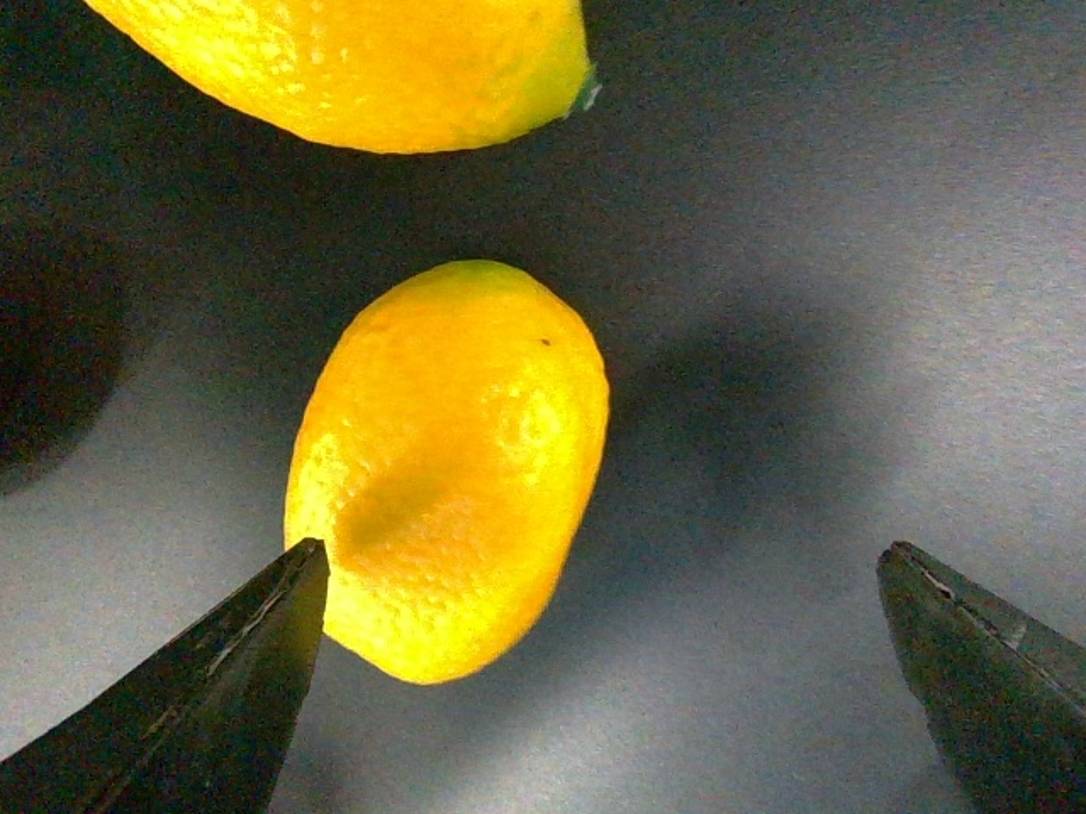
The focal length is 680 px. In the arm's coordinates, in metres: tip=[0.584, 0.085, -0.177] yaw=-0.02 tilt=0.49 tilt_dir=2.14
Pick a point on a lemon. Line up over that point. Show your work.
Lemon: at (450, 467)
Spot straight below the gripper: (646, 486)
Offset right in the image ≈ -0.024 m
Offset up in the image ≈ 0.014 m
Image right, in the arm's axes = (cos(yaw), sin(yaw)) = (cos(-0.02), sin(-0.02)) = (1.000, -0.020)
Image up, in the arm's axes = (-sin(yaw), cos(yaw)) = (0.020, 1.000)
Move = offset right × image right + offset up × image up = -0.024 × (1.000, -0.020) + 0.014 × (0.020, 1.000) = (-0.024, 0.014) m
Target = tip + move = (0.584, 0.085) + (-0.024, 0.014) = (0.560, 0.099) m
Length of the move = √((-0.024)² + 0.014²) = 0.028 m
Lined up before the move (within 0.02 m)? 0.028 ≥ 0.02, so no
